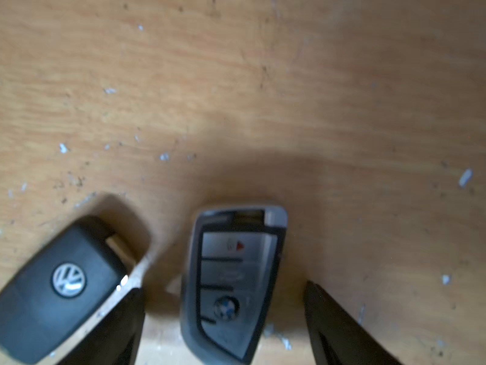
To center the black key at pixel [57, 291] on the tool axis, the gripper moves 2.6 inches to the left and 0.6 inches up.
